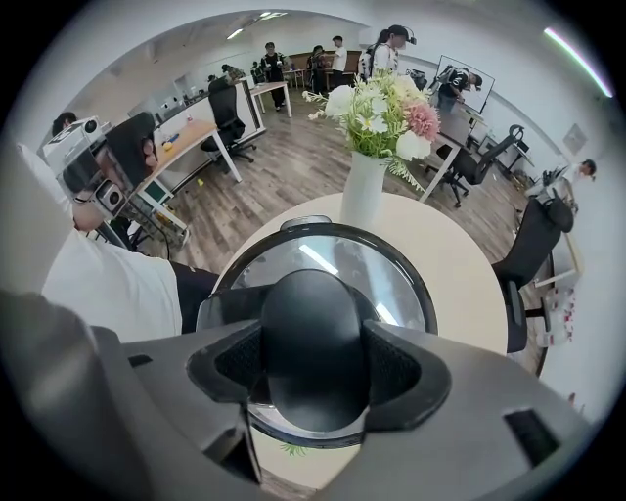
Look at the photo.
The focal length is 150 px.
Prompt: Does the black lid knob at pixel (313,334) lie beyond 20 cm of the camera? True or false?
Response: False

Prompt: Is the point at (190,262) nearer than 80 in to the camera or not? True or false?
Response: True

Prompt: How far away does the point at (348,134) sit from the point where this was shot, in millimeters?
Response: 197

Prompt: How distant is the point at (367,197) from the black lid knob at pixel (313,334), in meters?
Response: 0.283

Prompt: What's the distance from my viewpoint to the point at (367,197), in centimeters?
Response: 29.0

